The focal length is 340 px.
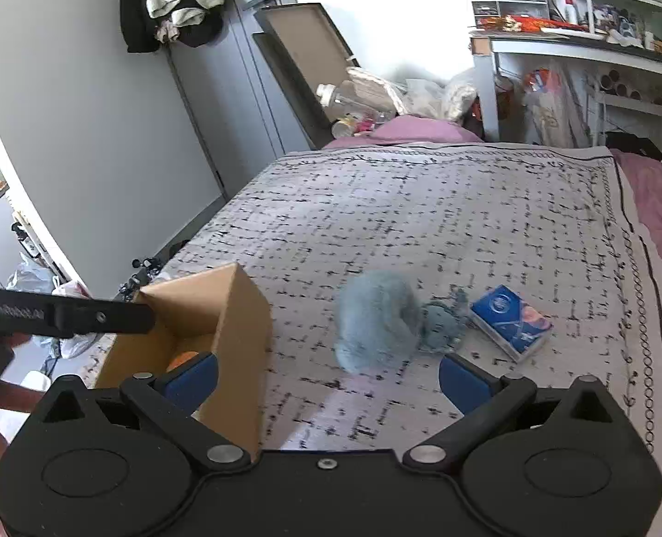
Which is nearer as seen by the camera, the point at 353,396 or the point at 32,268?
the point at 353,396

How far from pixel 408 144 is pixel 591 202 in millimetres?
407

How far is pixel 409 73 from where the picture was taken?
1.032m

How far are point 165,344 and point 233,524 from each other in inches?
16.51

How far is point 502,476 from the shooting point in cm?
4.6

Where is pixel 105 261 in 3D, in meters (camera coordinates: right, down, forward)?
(-0.989, -0.031, 1.282)

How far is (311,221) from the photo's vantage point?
22.50 inches

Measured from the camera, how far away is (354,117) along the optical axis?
94.6 centimetres

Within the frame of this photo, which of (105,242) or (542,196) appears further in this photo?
(105,242)

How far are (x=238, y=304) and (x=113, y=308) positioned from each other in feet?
0.558

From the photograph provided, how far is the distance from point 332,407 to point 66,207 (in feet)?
4.533

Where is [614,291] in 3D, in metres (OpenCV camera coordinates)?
(0.316, 0.025, 0.289)

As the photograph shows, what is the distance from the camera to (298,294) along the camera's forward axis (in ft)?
1.437

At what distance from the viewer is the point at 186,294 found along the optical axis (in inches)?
15.22

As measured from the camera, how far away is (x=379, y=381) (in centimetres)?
30.8

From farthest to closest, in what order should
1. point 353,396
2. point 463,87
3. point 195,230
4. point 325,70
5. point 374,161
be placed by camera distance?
1. point 195,230
2. point 325,70
3. point 463,87
4. point 374,161
5. point 353,396

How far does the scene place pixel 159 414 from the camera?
0.214 ft

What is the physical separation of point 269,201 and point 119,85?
117.8cm

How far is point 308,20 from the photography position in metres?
0.925

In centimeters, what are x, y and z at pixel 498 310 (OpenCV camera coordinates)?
(15.8, 3.9, 29.6)

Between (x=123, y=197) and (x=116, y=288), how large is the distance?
41.0 centimetres

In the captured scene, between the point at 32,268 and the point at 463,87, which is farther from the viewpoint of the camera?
the point at 32,268

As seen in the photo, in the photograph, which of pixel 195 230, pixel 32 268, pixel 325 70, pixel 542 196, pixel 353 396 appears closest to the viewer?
pixel 353 396
